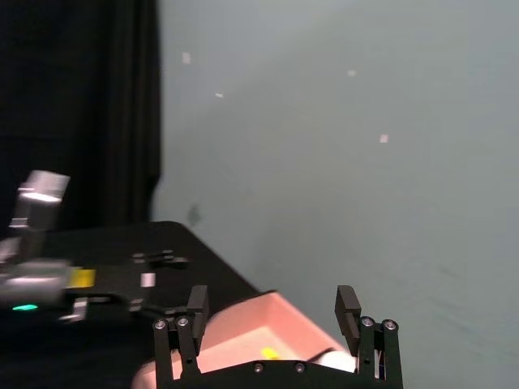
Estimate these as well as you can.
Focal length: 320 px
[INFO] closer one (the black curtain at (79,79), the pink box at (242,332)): pink box
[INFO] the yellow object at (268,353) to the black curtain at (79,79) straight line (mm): 842
